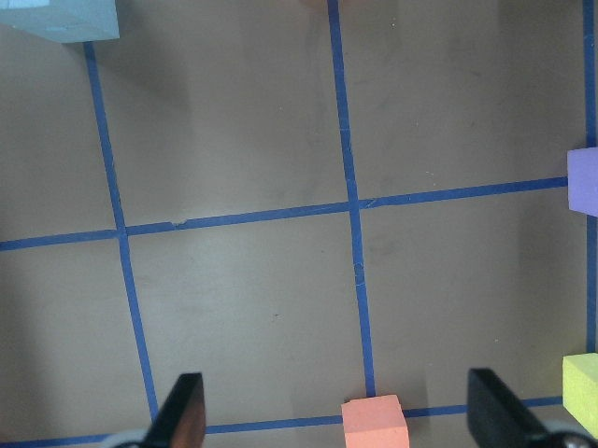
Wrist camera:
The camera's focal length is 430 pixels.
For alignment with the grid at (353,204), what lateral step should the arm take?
right: 41 millimetres
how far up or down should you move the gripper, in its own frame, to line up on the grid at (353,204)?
up: 46 millimetres
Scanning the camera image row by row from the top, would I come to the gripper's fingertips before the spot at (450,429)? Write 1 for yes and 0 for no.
1
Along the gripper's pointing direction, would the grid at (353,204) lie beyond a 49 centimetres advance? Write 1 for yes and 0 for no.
0
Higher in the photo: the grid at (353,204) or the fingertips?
the grid at (353,204)
